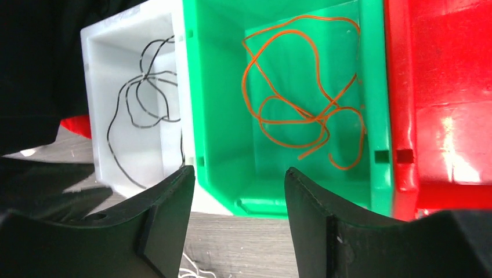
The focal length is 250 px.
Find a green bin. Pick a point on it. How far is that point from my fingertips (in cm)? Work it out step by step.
Where the fingertips would meet: pixel (237, 172), depth ≈ 14.9 cm
Green bin: pixel (243, 162), depth ≈ 21.9 cm
Ahead = object depth - fingertip depth = 21.9 - 14.9 = 7.0 cm
Right of the fingertips ≈ 0.3 cm
Down from the fingertips ≈ 0.0 cm
Straight-line distance = √(ahead² + right² + down²) = √(7.0² + 0.3² + 0.0²) = 7.0 cm
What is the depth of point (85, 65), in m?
0.229
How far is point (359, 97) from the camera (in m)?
0.192
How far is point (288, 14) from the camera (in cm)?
20.6
